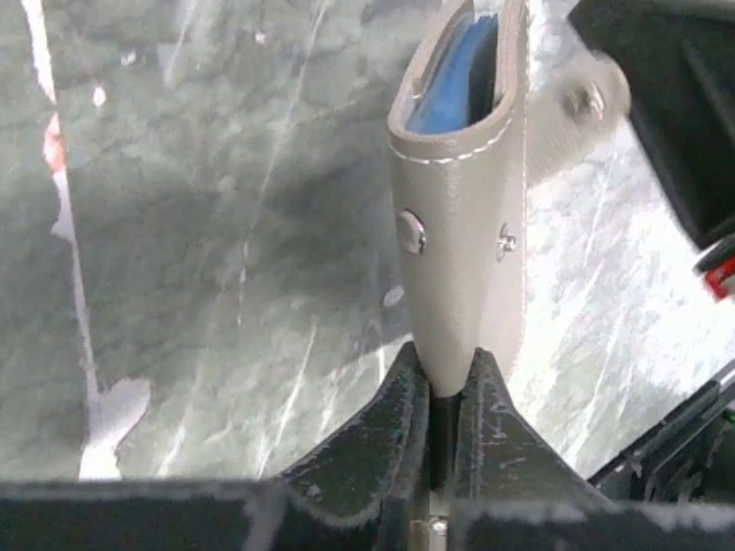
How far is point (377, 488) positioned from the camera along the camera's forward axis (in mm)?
78

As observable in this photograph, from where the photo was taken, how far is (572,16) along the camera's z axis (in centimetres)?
19.4

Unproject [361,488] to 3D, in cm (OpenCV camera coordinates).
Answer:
(0.0, 2.3, 7.8)

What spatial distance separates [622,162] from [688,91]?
0.108 m

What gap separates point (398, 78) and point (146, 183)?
0.233ft

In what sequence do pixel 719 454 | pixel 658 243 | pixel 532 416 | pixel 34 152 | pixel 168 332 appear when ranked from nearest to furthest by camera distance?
pixel 34 152 → pixel 168 332 → pixel 532 416 → pixel 658 243 → pixel 719 454

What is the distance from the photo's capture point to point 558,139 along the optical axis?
163 mm

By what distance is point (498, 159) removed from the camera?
100 millimetres

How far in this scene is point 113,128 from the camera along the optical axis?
5.60 inches

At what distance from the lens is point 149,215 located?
0.152m

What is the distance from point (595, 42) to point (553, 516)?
0.182 meters

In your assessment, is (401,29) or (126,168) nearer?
(126,168)

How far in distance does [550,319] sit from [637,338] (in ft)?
0.285

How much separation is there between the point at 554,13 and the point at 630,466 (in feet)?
0.835

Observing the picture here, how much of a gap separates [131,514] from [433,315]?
7.9 cm

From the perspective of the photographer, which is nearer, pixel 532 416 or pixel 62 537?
pixel 62 537

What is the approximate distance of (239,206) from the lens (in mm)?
165

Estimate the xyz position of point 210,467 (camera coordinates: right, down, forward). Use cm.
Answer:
(-3.7, 4.7, 18.0)

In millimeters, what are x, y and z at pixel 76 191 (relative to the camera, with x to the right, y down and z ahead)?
(-53, -16, 141)

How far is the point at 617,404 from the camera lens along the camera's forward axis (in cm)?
33.6

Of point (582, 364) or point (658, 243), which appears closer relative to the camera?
point (582, 364)

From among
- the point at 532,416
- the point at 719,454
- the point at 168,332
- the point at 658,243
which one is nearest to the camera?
the point at 168,332

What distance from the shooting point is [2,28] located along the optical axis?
0.126m
